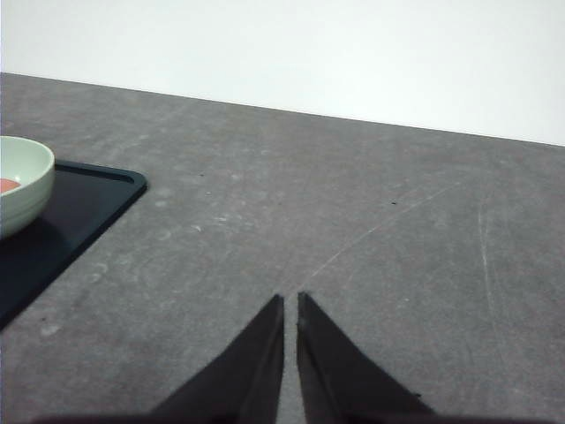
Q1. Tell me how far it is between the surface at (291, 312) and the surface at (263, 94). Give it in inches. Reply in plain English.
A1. A straight line from the surface at (291, 312) to the surface at (263, 94) would be 19.6 in long.

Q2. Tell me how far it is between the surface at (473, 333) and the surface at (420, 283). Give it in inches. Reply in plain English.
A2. A straight line from the surface at (473, 333) to the surface at (420, 283) would be 2.3 in long.

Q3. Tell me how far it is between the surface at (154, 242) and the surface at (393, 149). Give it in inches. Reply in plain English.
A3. A straight line from the surface at (154, 242) to the surface at (393, 149) would be 15.4 in long.

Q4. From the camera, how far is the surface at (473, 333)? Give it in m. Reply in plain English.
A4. The camera is separated from the surface at (473, 333) by 0.296 m.

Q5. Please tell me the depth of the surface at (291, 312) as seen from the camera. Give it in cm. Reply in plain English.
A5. The depth of the surface at (291, 312) is 29.7 cm.

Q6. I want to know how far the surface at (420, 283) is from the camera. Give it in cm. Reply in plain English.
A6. Seen from the camera, the surface at (420, 283) lies at a depth of 34.0 cm.

